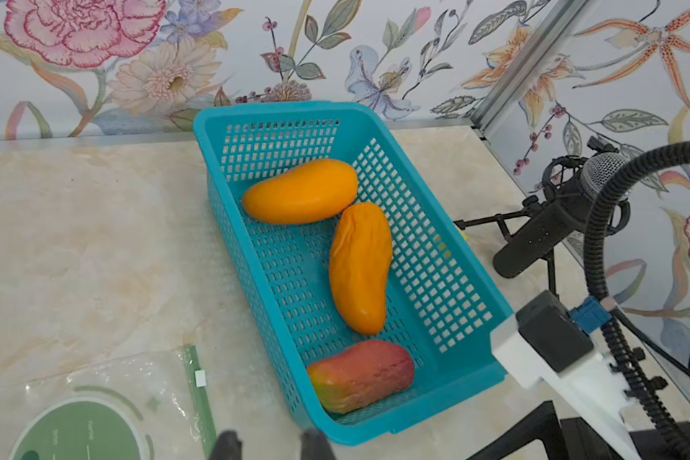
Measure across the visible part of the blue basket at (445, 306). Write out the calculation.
Real size ≈ 35.0 cm
Edge pixels: (302, 103), (423, 420)
Apparent size = √((423 − 302)² + (420 − 103)²) = 339 px
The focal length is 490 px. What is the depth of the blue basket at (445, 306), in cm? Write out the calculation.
Depth = focal length × real size / apparent size = 490 × 35.0 / 339 = 50.6 cm
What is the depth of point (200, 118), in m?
0.53
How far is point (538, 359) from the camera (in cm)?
26.7
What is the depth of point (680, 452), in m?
0.26
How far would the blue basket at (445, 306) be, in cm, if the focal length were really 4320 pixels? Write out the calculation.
Depth = focal length × real size / apparent size = 4320 × 35.0 / 339 = 446.0 cm
